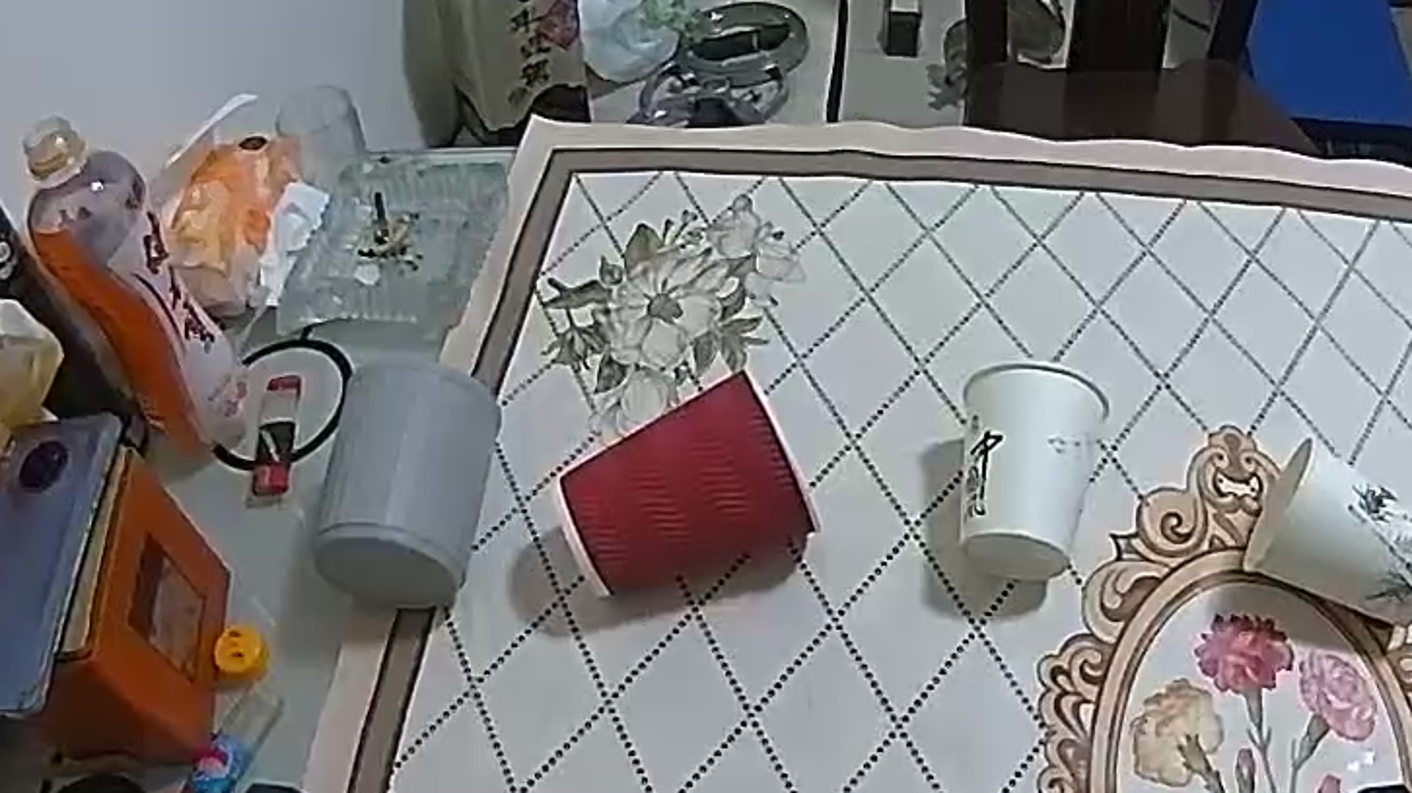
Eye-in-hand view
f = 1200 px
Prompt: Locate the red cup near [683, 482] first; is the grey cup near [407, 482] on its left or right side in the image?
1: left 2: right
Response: 1

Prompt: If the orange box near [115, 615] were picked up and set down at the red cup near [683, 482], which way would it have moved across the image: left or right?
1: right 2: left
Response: 1

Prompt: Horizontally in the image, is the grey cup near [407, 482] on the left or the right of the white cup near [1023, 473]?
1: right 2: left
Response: 2

